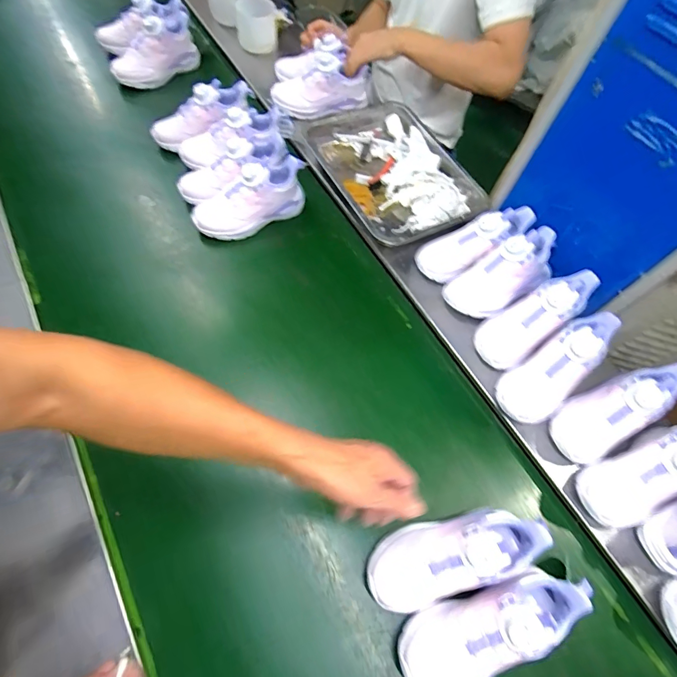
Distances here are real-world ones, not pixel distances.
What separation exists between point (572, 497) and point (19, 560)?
2.392 feet

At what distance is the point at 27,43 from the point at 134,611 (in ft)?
5.09

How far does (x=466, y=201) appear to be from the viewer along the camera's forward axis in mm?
806

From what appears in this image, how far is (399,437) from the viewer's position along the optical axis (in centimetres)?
64.8

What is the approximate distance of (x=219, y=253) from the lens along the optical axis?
30.57 inches

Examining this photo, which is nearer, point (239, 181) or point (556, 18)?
point (239, 181)

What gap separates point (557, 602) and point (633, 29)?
2.251ft

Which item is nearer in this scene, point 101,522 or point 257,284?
point 101,522

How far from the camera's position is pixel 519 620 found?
1.426ft

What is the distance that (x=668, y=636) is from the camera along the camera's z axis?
1.642 feet

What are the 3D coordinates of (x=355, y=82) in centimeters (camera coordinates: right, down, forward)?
(3.8, -56.6, 88.0)

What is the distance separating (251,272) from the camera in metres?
0.75

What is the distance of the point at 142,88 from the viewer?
1001mm

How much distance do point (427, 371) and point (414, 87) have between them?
745 mm

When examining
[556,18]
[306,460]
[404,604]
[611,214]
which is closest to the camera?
[306,460]

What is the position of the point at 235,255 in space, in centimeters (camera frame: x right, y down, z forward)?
(-20.1, -16.2, 77.1)

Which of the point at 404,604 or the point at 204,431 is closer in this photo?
the point at 204,431

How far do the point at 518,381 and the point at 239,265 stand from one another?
529 millimetres

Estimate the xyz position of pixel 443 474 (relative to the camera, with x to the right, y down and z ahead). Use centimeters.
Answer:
(16.1, 20.8, 60.7)

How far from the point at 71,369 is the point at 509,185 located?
749 mm

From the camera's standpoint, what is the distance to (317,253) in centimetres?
77.0

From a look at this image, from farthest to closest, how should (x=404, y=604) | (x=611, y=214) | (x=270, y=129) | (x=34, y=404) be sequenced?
(x=270, y=129) → (x=611, y=214) → (x=404, y=604) → (x=34, y=404)

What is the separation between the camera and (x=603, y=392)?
59.9cm
